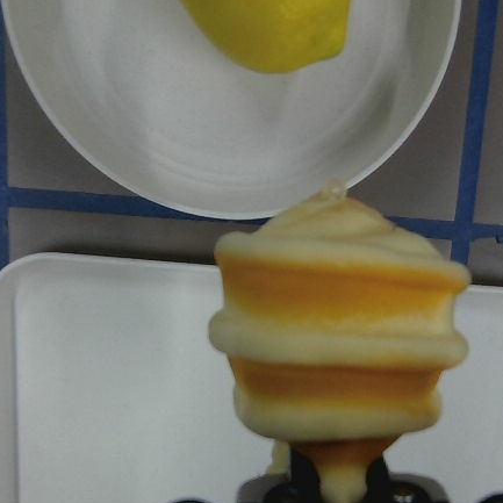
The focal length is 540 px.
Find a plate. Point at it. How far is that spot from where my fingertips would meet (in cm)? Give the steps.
Where the fingertips would meet: at (330, 452), depth ~ 16.0 cm
Plate: at (207, 136), depth ~ 26.6 cm
Forward = object depth - fingertip depth = 26.6 - 16.0 = 10.6 cm
Right of the fingertips ~ -5.3 cm
Down from the fingertips ~ -11.7 cm
Distance = sqrt(forward**2 + right**2 + down**2) = sqrt(10.6**2 + (-5.3)**2 + (-11.7)**2) = 16.7 cm
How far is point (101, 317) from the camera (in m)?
0.284
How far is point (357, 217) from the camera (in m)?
0.145
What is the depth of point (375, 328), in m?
0.133
